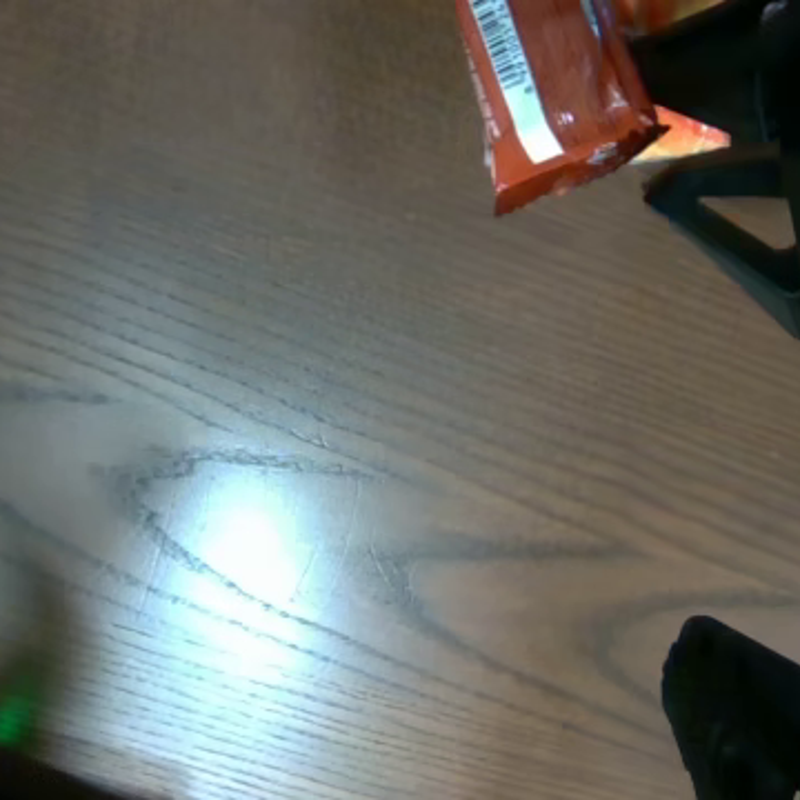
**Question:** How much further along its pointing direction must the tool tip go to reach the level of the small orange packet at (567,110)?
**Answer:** 11.5 centimeters

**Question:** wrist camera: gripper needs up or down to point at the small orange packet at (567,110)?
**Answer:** up

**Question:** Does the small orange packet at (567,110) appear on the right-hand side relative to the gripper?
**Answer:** yes

